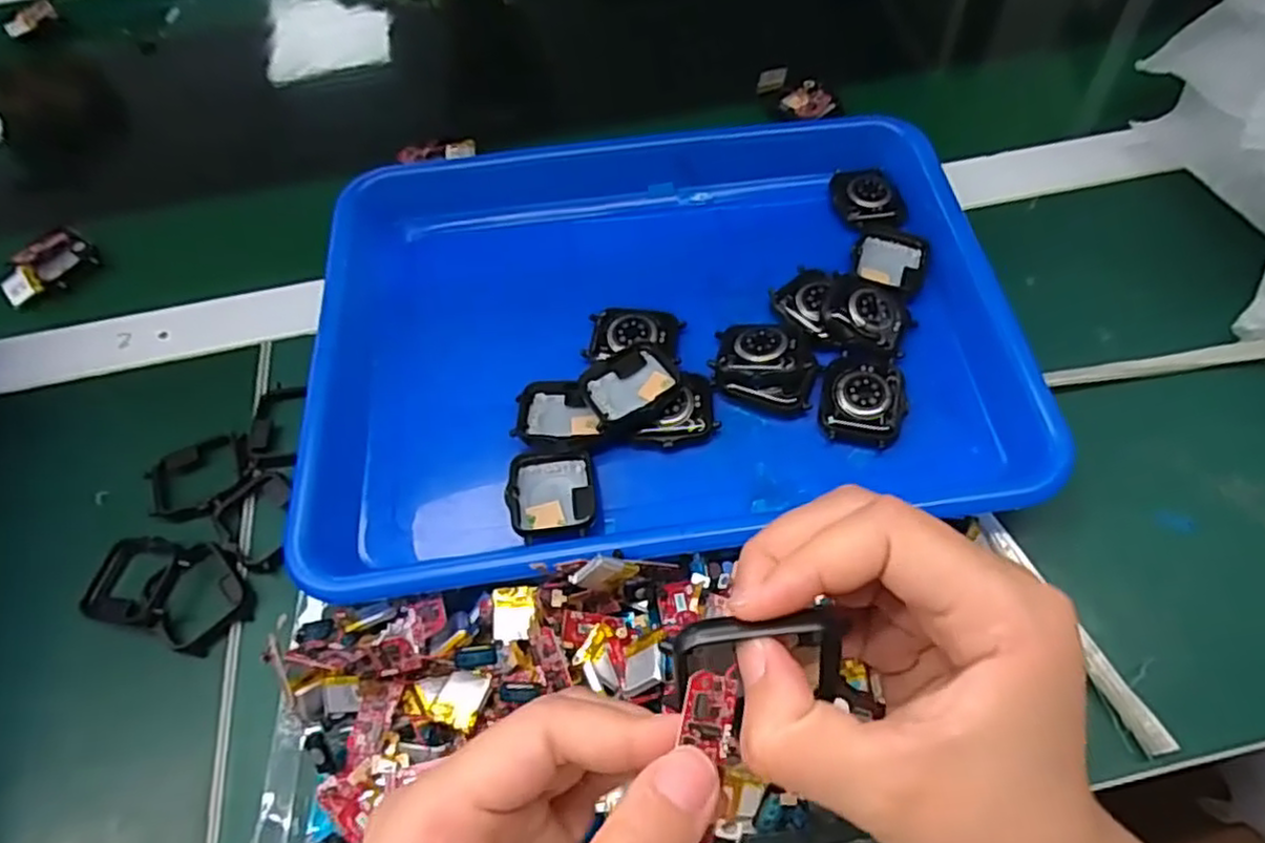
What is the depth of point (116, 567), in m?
0.309
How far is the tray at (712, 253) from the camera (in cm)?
35.6
